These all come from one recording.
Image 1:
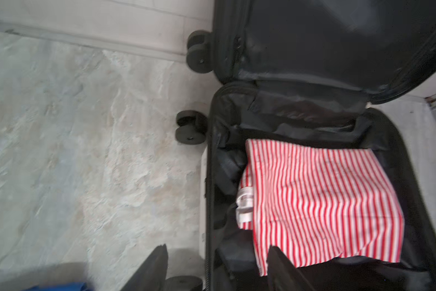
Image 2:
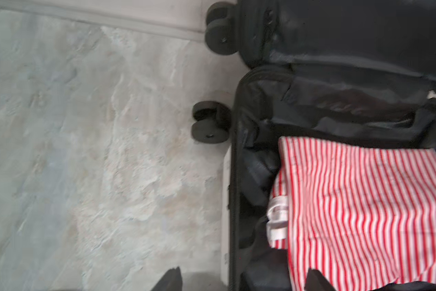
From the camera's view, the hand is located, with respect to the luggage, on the left.
